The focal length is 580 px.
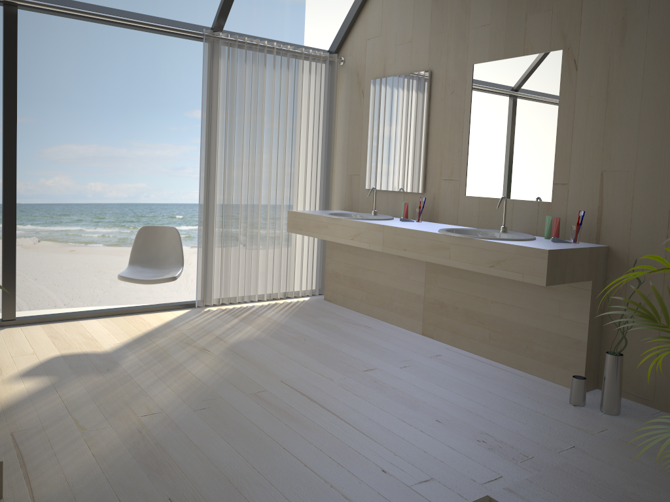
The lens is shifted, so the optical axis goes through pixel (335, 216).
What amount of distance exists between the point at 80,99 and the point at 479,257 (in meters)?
12.5

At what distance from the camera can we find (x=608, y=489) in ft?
6.82

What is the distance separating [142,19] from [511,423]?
11.5 feet

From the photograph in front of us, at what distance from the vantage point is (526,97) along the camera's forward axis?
3470mm

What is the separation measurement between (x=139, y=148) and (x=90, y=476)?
41.8 ft

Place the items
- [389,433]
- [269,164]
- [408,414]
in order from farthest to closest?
[269,164] > [408,414] > [389,433]

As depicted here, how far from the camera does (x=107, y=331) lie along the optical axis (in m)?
3.76

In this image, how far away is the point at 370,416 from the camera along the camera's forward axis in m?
2.62

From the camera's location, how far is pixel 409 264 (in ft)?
13.5

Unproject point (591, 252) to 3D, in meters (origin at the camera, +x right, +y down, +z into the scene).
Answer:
(1.31, 0.19, 2.96)

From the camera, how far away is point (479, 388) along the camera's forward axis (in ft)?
9.96

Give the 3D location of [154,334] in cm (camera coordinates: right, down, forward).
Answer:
(-116, 76, 374)

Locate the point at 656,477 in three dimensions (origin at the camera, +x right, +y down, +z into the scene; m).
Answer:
(1.21, 0.99, 2.19)

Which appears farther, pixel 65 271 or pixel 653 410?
pixel 65 271

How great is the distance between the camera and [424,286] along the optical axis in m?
3.99

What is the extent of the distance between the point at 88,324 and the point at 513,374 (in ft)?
9.01

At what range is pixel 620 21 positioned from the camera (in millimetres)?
2995

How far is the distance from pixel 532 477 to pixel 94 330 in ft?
9.26

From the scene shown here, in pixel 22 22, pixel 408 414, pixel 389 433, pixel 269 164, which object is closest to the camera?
pixel 389 433

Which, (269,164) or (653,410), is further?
(269,164)

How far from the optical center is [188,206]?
14421mm

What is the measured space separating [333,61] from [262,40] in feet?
2.09

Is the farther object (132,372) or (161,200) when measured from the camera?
(161,200)
